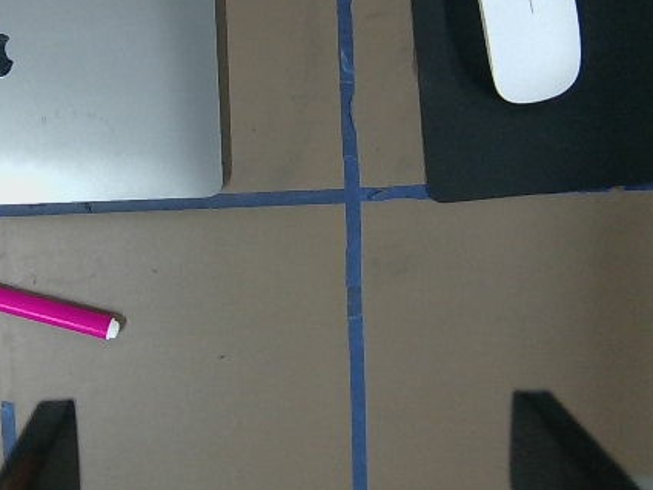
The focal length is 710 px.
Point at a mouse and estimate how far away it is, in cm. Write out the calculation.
Pixel: (532, 31)
Endpoints: (483, 21), (575, 6)
Span in pixels = sqrt((575 - 483)^2 + (21 - 6)^2) = 93 px
Physical span: about 5.9 cm
Depth = focal length * physical span / span in pixels = 710 * 5.9 / 93 = 45.0 cm
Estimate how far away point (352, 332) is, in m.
0.494
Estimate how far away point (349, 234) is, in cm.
48.9
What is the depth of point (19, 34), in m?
0.478
